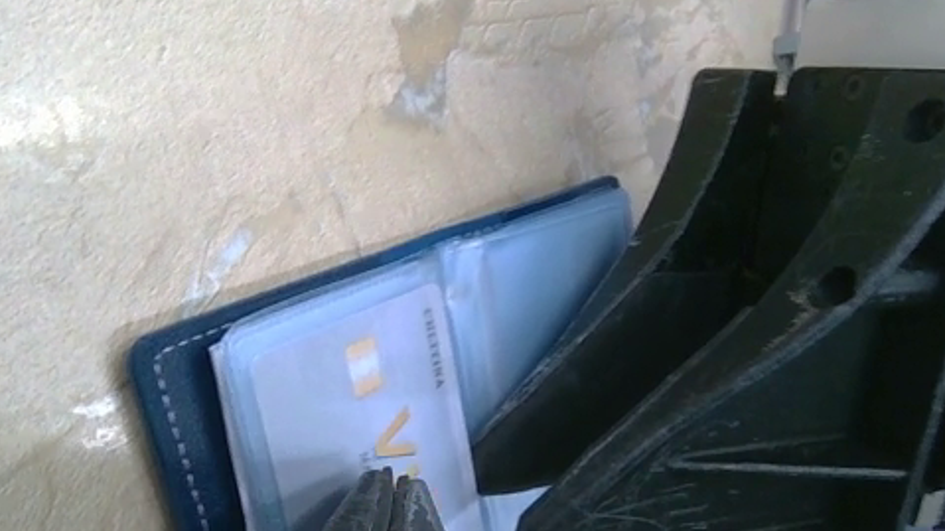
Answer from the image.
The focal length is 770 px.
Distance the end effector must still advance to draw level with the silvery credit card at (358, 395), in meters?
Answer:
About 0.017 meters along the axis.
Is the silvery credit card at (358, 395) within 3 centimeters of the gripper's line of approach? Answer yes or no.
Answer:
Yes
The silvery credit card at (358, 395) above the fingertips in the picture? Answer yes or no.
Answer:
Yes.
